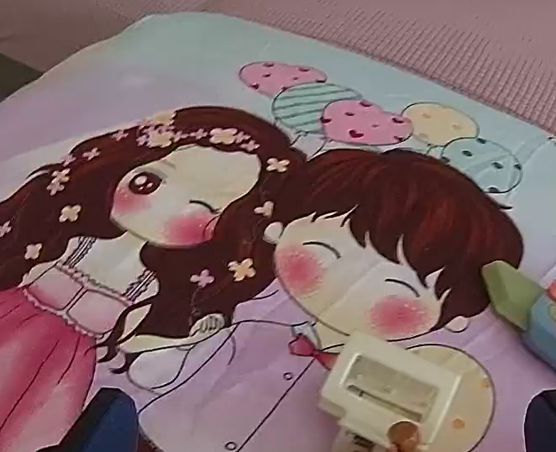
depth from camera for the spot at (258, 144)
~330 millimetres
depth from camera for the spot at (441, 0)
~565 millimetres
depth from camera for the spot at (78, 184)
~304 millimetres
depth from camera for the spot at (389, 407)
~200 millimetres
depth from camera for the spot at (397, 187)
~308 millimetres
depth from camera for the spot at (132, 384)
~220 millimetres
